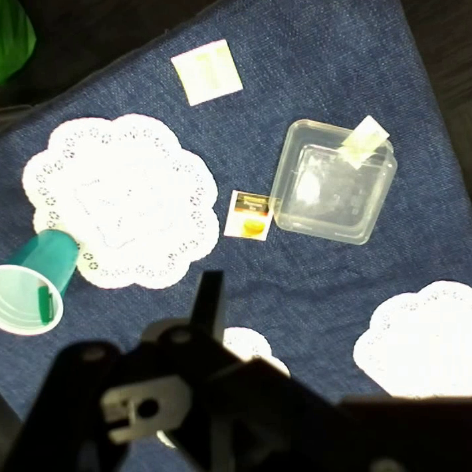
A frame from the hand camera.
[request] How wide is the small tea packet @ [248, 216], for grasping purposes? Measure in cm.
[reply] 5.9cm.
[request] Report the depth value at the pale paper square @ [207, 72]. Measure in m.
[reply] 0.566m.
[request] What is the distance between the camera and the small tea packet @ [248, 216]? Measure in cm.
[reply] 65.1cm.
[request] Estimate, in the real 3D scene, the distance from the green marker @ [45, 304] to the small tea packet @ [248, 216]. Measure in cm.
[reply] 27.6cm.
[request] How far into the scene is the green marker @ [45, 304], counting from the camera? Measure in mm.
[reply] 599mm.
